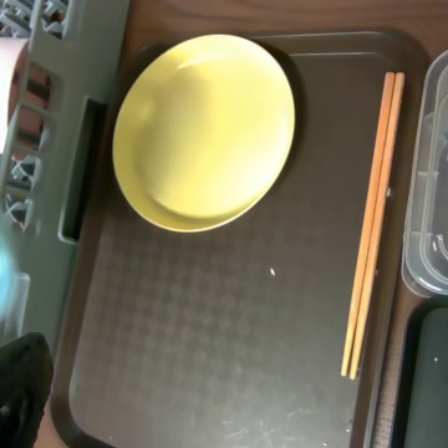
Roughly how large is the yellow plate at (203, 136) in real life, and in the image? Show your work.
True size ~ 18.4 cm
Edges: (158, 224), (249, 41)
Size in the image = sqrt((249 - 158)**2 + (224 - 41)**2) = 204 px
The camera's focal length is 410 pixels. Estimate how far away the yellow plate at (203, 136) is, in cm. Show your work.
Distance from the camera = focal length * true size / size in the image = 410 * 18.4 / 204 = 37.0 cm
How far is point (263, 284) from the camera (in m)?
0.337
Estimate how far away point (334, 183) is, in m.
0.328
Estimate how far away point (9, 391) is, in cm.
8.7
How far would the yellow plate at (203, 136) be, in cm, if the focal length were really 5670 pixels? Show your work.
Distance from the camera = focal length * true size / size in the image = 5670 * 18.4 / 204 = 511.4 cm
